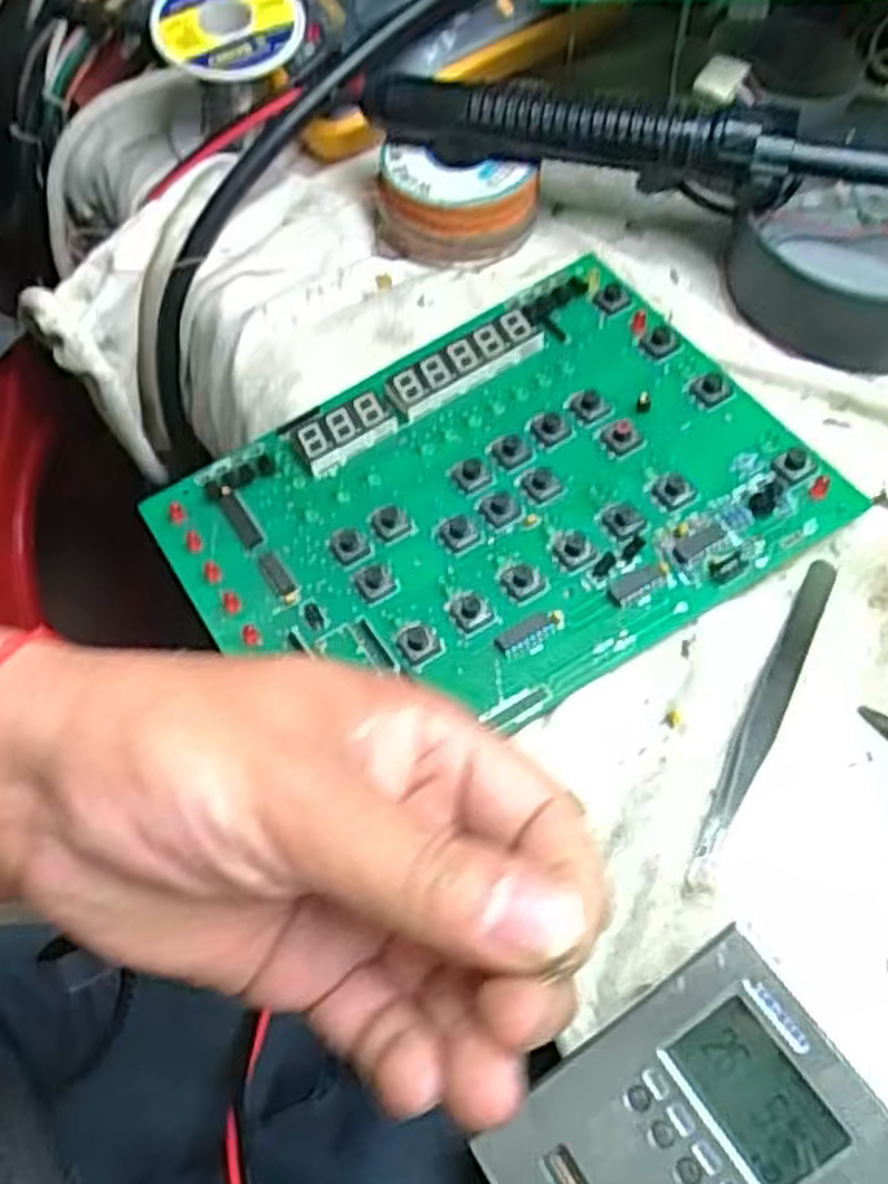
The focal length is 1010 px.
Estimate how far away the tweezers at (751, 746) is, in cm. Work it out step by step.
Opposite edges: (824, 559), (691, 892)
Physical span across the line of sight ≈ 11.6 cm
Span in pixels = √((824 − 691)² + (892 − 559)²) = 359 px
Depth = focal length × physical span ÷ span in pixels = 1010 × 11.6 ÷ 359 = 32.6 cm
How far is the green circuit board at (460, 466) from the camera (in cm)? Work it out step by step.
Opposite edges: (214, 647), (720, 368)
Physical span across the line of sight ≈ 21.1 cm
Span in pixels = √((720 − 214)² + (647 − 368)²) = 578 px
Depth = focal length × physical span ÷ span in pixels = 1010 × 21.1 ÷ 578 = 36.9 cm
